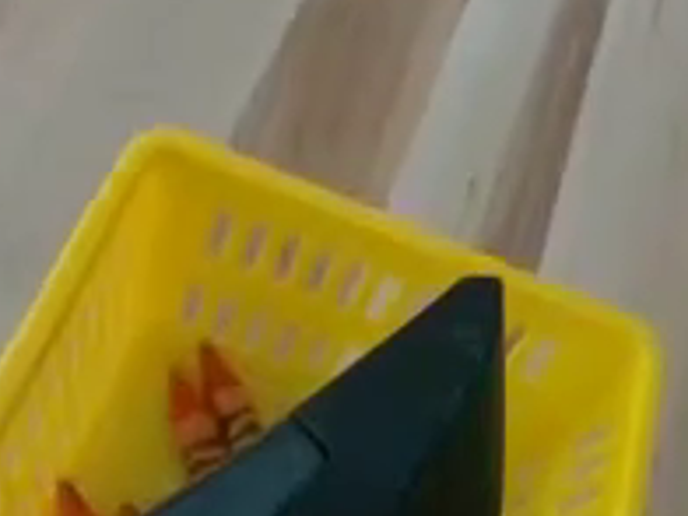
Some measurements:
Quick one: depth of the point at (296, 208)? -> 23.2 centimeters.
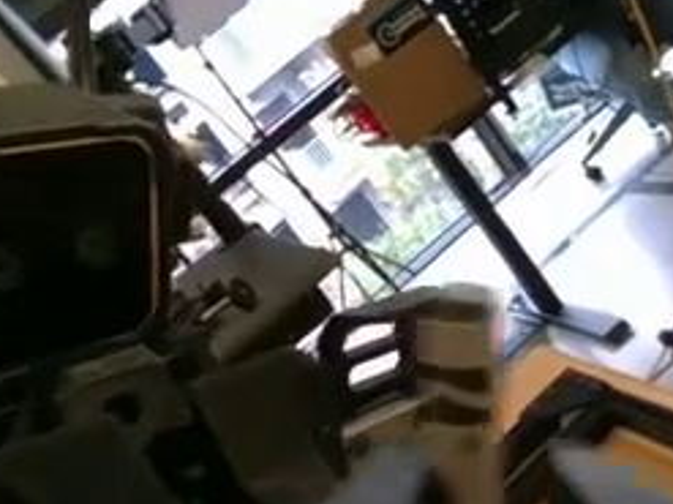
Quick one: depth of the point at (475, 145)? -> 379.8 centimeters.
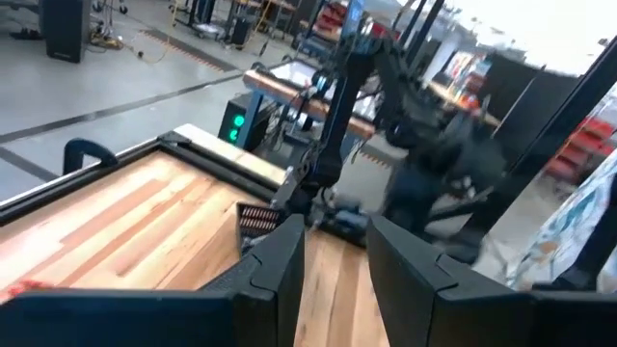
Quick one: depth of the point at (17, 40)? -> 290.5 centimeters.
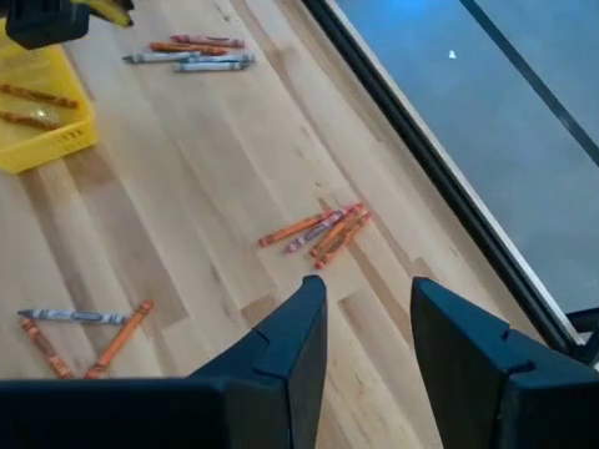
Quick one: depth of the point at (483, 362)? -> 6.2 centimeters.
